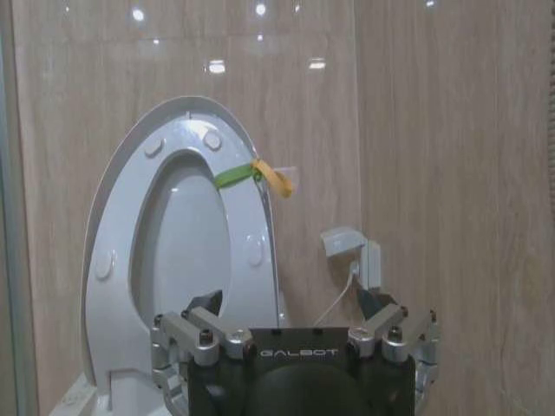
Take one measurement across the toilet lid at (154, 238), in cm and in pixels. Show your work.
True size ≈ 37.7 cm
Edges: (85, 245), (271, 228)
Size in the image = √((271 − 85)² + (245 − 228)²) = 187 px
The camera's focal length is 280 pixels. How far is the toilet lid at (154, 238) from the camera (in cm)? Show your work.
Depth = focal length × true size ÷ size in the image = 280 × 37.7 ÷ 187 = 56.4 cm
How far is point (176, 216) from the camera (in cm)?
62.9
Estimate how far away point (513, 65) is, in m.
0.35
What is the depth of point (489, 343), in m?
0.41
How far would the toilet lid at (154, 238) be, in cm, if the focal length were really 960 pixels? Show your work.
Depth = focal length × true size ÷ size in the image = 960 × 37.7 ÷ 187 = 193.5 cm
